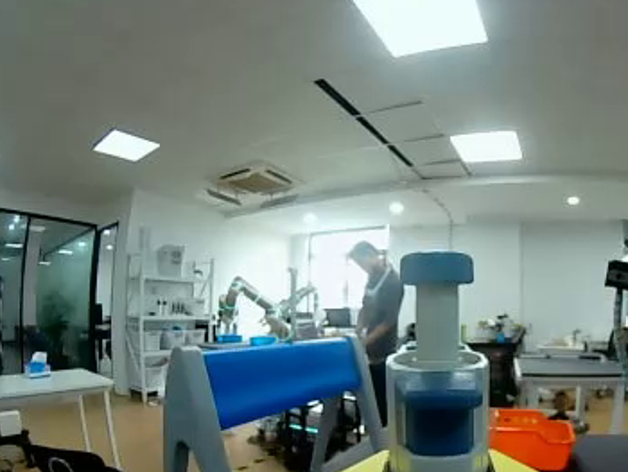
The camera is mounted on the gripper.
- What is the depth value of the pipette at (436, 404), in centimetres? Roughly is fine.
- 8 cm
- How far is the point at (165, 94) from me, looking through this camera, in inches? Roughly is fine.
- 108 in
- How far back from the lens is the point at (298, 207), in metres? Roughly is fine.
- 5.27 m
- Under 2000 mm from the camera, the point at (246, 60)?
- no
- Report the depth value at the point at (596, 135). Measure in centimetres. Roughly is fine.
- 256 cm
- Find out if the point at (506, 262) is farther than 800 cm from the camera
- no
